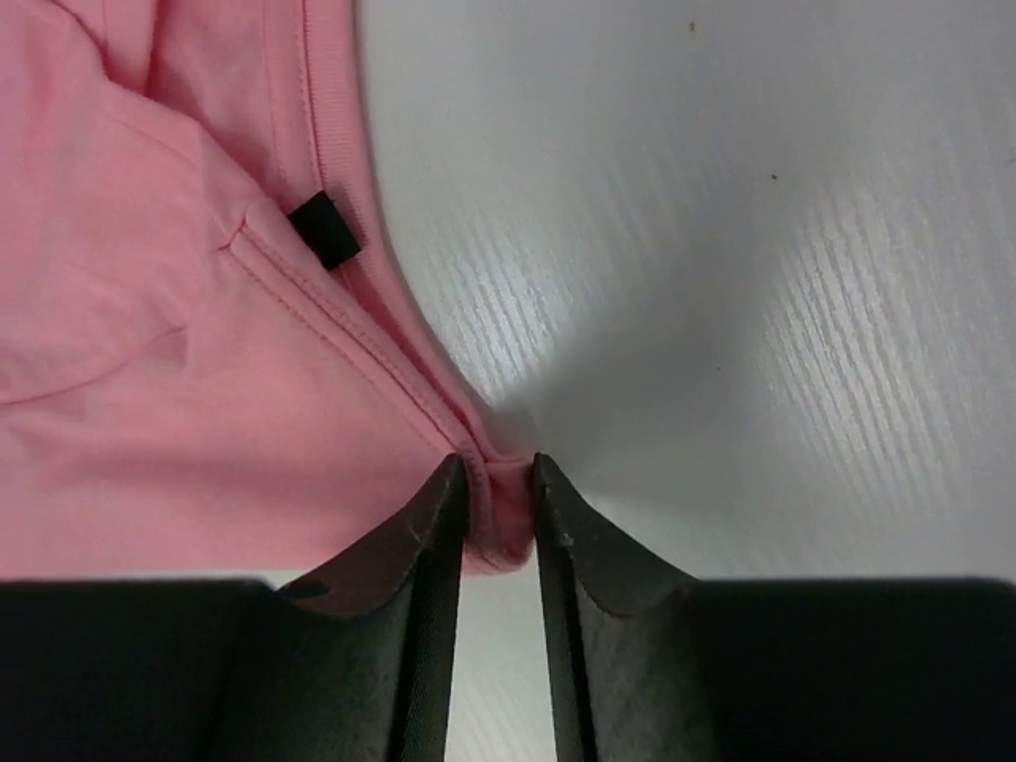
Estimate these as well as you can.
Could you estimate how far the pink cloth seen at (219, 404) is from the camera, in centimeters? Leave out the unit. 16.8
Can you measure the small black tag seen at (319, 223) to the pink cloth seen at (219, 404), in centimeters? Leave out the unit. 6.0
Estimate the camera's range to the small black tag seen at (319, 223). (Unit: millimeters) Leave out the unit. 143
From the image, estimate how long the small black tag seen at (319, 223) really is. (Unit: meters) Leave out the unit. 0.016
